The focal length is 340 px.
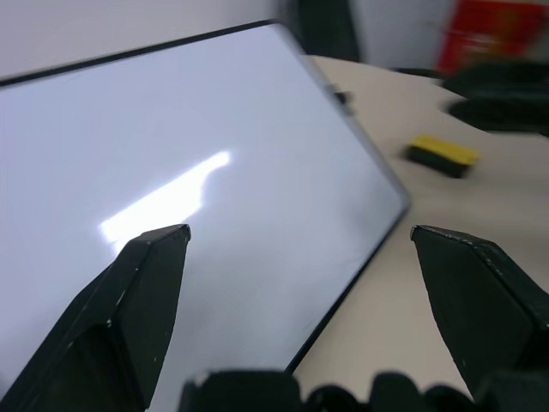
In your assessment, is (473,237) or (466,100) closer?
(473,237)

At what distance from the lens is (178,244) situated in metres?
0.096

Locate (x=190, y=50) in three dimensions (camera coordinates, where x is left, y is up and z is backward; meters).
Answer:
(0.055, 0.104, -0.221)

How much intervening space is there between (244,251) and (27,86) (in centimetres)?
13.4

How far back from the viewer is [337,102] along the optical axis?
0.291 metres

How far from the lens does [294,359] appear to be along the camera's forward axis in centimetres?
18.2

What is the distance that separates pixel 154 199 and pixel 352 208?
143 millimetres

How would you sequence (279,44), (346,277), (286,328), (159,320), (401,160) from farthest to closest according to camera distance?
1. (401,160)
2. (279,44)
3. (346,277)
4. (286,328)
5. (159,320)

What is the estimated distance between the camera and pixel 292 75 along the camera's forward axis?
0.269 metres

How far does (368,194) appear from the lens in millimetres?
268

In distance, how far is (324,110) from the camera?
0.907 feet

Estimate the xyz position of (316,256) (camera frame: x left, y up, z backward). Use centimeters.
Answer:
(-2.6, -3.1, -21.7)

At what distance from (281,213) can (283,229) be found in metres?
0.011

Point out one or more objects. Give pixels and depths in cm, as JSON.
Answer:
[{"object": "yellow eraser", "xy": [439, 155], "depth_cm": 34.6}]

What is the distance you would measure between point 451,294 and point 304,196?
15.2 centimetres

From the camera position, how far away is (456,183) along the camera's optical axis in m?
0.339

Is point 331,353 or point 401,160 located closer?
point 331,353

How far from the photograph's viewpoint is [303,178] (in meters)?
0.235
